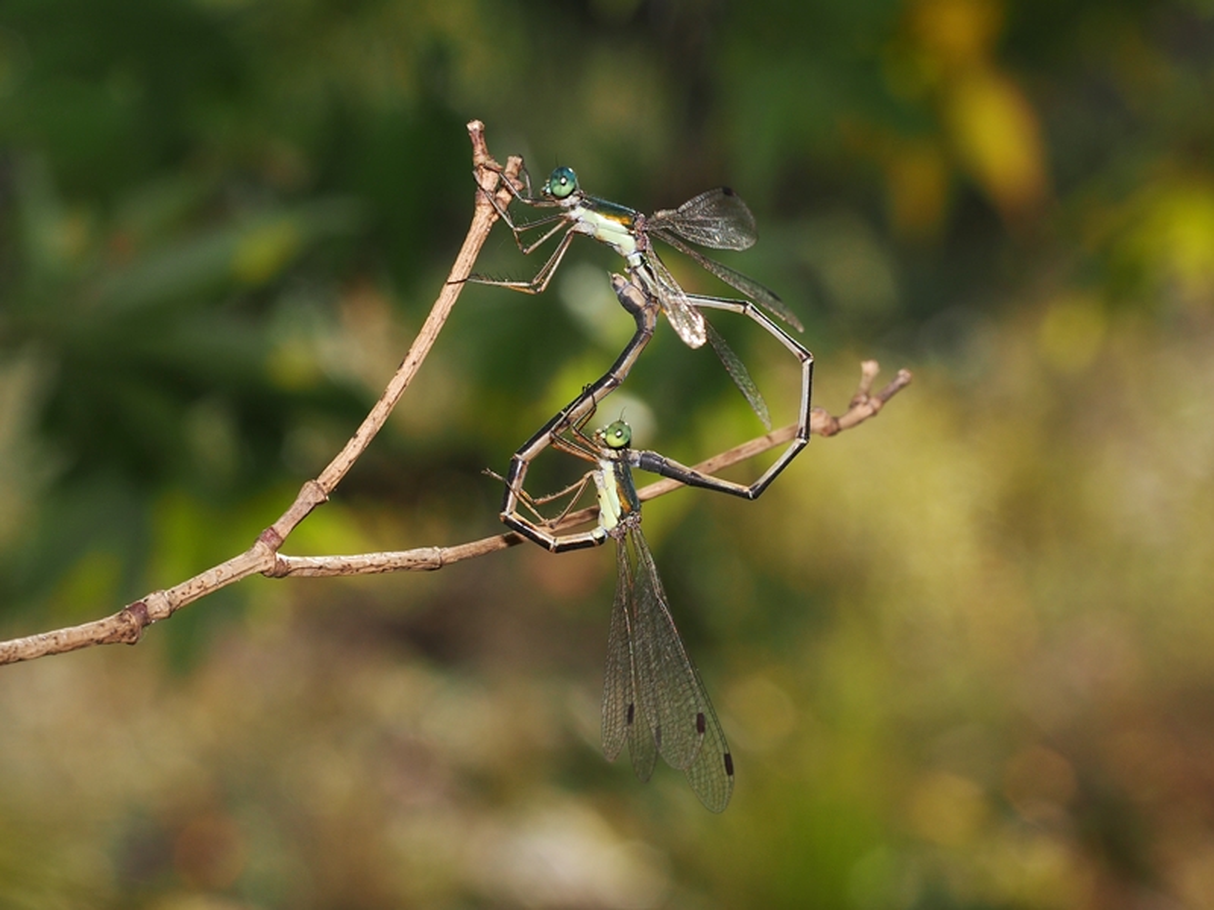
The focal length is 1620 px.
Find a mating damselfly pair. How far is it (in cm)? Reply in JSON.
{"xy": [644, 604], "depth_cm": 12.4}
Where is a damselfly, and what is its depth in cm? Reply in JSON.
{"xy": [636, 627], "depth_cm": 12.5}
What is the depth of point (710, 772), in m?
0.13
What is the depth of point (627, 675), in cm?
12.4
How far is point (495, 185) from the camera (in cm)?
9.8
